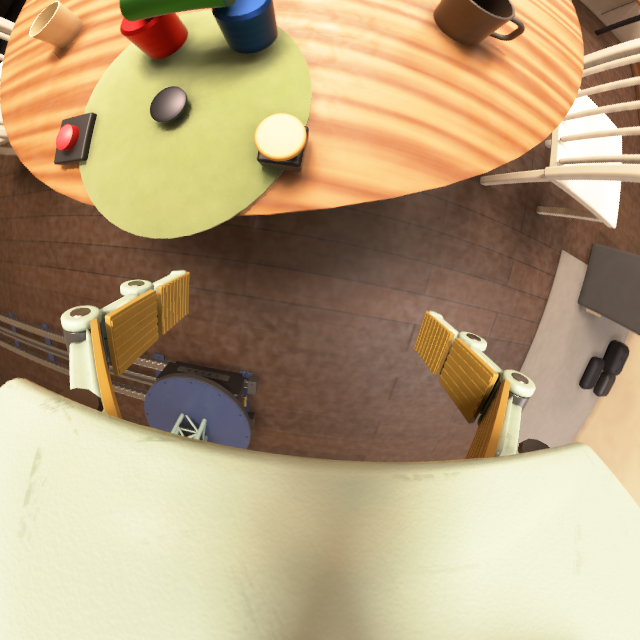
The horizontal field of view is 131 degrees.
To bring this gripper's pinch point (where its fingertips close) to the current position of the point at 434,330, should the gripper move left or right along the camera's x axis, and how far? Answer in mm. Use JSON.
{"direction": "right", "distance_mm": 90}

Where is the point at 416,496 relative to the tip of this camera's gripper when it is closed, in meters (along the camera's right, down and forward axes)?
(0.021, 0.027, -0.173)

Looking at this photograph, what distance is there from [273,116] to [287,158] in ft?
0.159

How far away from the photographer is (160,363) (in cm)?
117.3

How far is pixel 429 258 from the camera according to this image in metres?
1.096

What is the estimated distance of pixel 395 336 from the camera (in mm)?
1217

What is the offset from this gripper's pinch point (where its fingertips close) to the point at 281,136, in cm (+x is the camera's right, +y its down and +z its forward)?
(-2.8, -17.3, 3.0)

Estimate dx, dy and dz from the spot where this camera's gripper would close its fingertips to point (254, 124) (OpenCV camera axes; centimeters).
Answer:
(-6.9, -22.9, 7.2)

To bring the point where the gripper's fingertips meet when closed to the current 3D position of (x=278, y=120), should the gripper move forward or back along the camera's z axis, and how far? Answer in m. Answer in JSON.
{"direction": "forward", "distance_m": 0.024}

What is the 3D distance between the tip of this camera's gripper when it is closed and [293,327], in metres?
0.986

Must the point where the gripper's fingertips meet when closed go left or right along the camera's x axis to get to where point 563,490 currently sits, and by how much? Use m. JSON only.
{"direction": "right", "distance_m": 0.048}

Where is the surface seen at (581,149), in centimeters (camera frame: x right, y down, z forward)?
(85.1, -55.5, 49.3)

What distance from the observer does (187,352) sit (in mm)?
1201

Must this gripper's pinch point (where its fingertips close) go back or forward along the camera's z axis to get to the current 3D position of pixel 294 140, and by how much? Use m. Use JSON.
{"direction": "forward", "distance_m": 0.033}

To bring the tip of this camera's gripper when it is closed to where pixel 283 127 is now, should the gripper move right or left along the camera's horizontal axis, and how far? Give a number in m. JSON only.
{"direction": "left", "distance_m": 0.026}

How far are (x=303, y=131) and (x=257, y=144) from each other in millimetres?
47

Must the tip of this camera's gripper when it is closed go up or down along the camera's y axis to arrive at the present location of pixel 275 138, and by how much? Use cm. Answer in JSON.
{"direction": "up", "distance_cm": 17.1}

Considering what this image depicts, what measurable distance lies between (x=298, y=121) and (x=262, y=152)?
48mm

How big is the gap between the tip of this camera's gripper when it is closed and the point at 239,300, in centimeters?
98.4

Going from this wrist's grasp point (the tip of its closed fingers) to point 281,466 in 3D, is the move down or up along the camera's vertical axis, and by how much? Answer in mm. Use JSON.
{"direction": "down", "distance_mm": 24}
